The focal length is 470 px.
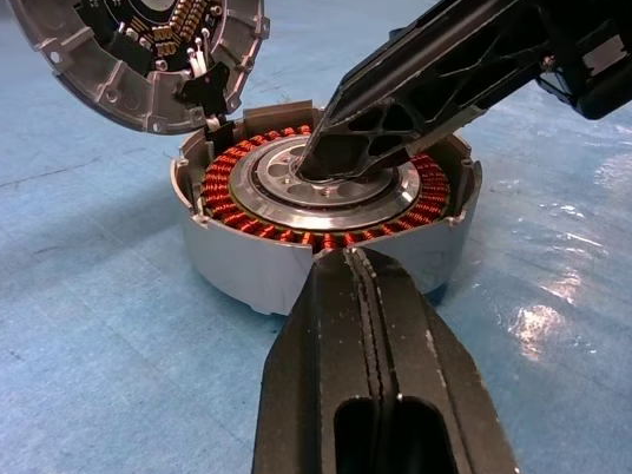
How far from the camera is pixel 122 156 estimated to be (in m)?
0.201

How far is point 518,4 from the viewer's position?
10.1cm

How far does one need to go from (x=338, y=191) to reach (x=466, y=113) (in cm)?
4.1

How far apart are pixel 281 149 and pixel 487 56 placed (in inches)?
2.90

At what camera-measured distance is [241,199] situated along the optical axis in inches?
5.30

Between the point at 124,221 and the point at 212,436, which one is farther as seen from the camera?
the point at 124,221

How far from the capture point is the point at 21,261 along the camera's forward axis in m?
0.148

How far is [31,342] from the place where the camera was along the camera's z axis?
0.123m

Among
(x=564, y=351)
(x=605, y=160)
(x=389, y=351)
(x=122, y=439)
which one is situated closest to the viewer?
(x=389, y=351)

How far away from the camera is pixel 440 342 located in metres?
0.068

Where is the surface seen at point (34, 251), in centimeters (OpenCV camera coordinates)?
(-9.3, 0.5, 15.1)

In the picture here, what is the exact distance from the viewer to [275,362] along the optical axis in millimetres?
69

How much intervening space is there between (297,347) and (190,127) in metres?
0.109

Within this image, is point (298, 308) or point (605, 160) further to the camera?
point (605, 160)

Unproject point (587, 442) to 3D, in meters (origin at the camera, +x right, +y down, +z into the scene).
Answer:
(0.063, 0.048, 0.108)

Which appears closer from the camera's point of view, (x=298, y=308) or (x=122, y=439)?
(x=298, y=308)

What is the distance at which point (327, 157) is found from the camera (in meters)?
0.134

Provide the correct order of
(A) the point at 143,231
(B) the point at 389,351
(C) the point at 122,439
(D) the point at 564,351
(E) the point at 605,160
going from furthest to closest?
1. (E) the point at 605,160
2. (A) the point at 143,231
3. (D) the point at 564,351
4. (C) the point at 122,439
5. (B) the point at 389,351

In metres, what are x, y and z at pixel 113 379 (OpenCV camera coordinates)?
(-0.050, 0.035, 0.115)

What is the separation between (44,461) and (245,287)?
0.058 meters

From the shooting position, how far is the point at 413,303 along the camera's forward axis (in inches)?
2.89

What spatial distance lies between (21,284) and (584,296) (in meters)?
0.174

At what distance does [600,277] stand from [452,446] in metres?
0.127
